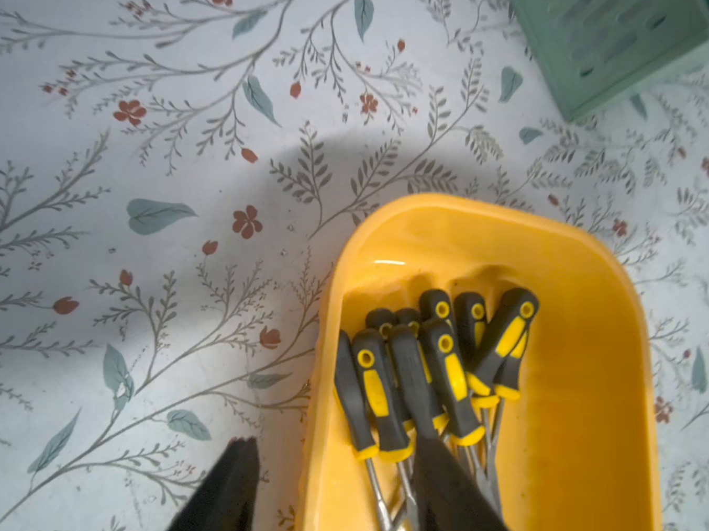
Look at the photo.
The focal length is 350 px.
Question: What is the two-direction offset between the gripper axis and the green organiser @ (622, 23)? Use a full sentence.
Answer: To line the gripper up with the green organiser @ (622, 23) in its own frame, it should move 17.8 centimeters right and 11.1 centimeters up.

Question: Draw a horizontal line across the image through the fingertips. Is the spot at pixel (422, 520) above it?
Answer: No.

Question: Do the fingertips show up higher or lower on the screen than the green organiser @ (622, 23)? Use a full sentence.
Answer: The fingertips are lower in the picture.

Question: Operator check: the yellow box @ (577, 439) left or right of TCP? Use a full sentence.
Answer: The yellow box @ (577, 439) is positioned to the gripper's right.

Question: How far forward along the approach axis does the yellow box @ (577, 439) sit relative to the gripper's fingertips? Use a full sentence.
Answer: The forward distance from the fingertips along the gripper's pointing direction to the yellow box @ (577, 439) is 6.8 centimeters.

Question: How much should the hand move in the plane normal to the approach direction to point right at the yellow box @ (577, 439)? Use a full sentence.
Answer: To center the yellow box @ (577, 439) on the tool axis, the gripper moves 13.6 centimeters right and 8.3 centimeters down.

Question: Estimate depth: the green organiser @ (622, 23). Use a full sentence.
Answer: The green organiser @ (622, 23) has a depth from the camera of 21.3 centimeters.

